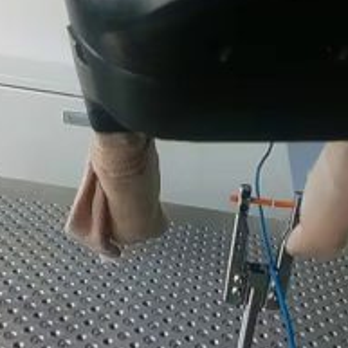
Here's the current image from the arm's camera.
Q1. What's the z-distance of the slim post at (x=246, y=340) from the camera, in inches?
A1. Depth: 11.5in.

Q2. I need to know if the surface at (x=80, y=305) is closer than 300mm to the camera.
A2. no

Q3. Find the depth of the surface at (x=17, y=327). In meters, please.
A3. 0.418m or so.

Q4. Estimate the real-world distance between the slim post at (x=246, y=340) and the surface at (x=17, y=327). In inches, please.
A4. It's about 8.0in.

